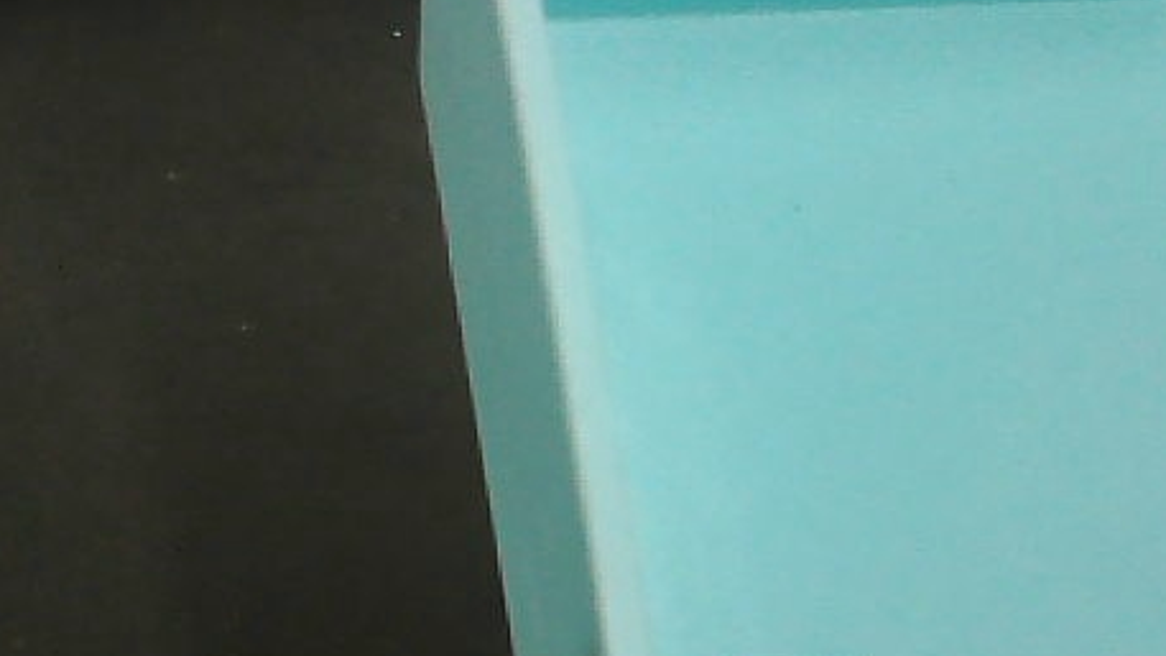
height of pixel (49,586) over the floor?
0.000 meters.
